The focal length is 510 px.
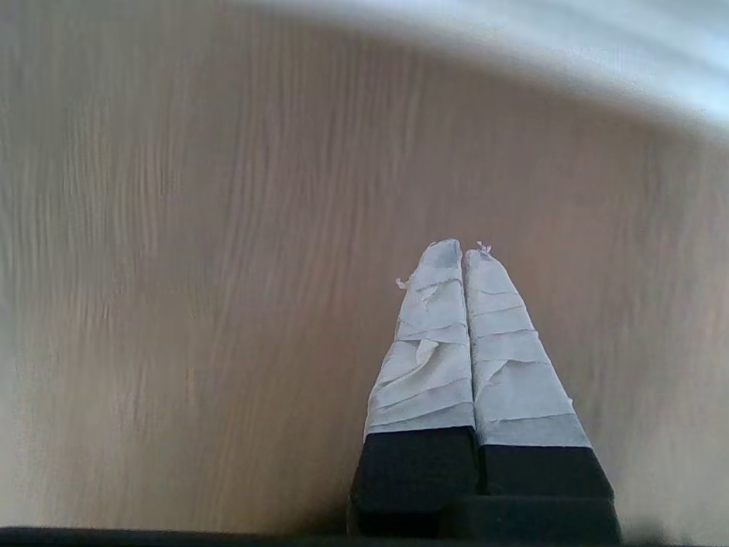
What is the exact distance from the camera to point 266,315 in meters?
0.424

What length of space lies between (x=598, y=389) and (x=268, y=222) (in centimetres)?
44.0

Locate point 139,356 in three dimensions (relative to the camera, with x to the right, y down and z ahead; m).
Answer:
(-0.172, 0.064, 0.405)

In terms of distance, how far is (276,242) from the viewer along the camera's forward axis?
406mm

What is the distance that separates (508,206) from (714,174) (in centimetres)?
26.1

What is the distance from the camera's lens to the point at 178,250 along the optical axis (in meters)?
0.386

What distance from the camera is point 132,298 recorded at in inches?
15.28

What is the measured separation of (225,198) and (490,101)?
22.7 cm

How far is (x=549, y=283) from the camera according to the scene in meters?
0.505

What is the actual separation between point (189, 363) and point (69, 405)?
0.090 meters

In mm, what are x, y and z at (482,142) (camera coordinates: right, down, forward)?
(101, -112, 427)

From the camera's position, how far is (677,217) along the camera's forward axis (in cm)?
52.6

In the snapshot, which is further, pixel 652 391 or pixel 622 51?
pixel 652 391

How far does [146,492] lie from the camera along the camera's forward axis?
44.8cm

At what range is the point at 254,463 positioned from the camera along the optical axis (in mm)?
472

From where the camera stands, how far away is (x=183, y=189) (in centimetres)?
37.2

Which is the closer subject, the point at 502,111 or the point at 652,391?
the point at 502,111

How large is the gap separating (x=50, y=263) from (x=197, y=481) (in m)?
0.224

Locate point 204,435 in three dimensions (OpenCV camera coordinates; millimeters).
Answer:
(-136, 140, 445)

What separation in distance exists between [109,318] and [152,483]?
6.24 inches

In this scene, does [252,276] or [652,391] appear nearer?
[252,276]
